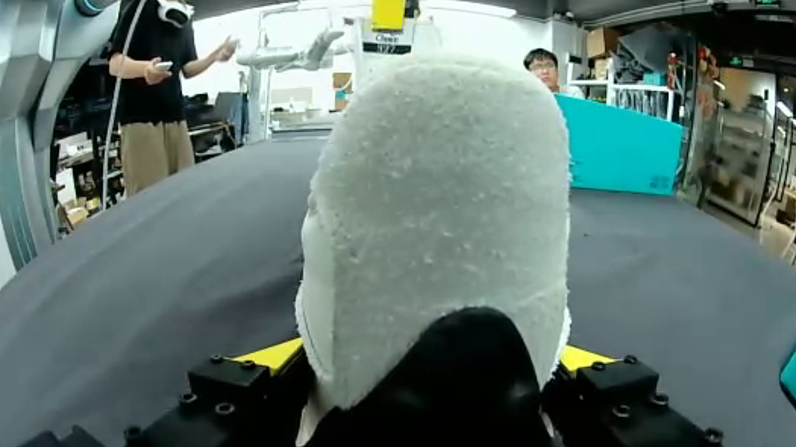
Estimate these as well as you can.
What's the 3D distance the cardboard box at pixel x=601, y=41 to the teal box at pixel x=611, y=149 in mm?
4687

